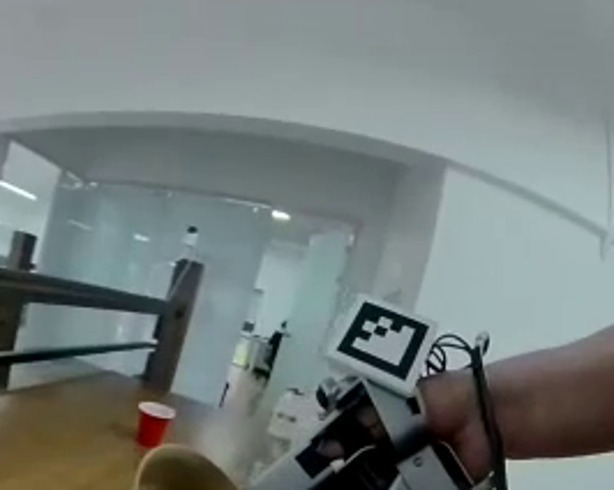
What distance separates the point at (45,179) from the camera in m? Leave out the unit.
3.56
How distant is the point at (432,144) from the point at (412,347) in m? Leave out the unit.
2.04
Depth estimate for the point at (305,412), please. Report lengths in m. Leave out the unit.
3.08
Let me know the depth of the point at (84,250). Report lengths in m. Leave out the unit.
3.79
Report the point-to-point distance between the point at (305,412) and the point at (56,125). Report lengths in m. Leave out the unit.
3.29
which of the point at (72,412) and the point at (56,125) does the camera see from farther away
point at (56,125)
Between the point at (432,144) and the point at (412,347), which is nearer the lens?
point at (412,347)
